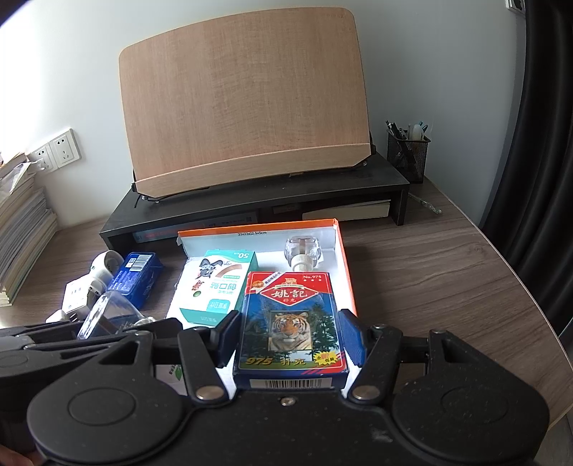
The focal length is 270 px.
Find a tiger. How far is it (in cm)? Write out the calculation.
Location: (291, 334)
Endpoints: (270, 332), (310, 330)
Apparent size = √((310 - 270)² + (332 - 330)²) = 40 px
True size ≈ 2.0 cm
Distance = focal length × true size / apparent size = 270 × 2.0 / 40 = 13.5 cm
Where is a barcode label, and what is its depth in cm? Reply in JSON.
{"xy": [142, 259], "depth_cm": 36.2}
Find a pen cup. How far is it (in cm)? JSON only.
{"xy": [407, 156], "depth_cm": 47.9}
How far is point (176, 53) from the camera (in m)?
0.30
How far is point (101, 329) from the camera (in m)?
0.12
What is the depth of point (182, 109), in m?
0.35
